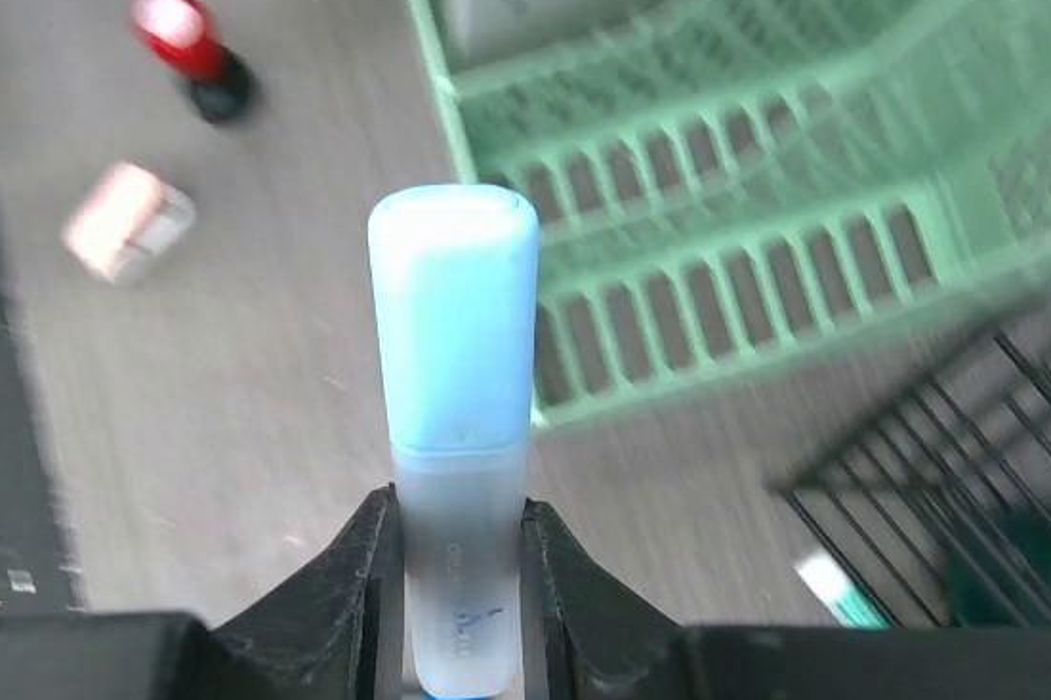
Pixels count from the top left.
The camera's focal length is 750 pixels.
5 centimetres of clearance, enough for the blue highlighter? Write 1 for yes and 0 for no. 1
In this picture, how far from the camera is the blue highlighter? Roughly is fine. Don't use digits. Ten centimetres
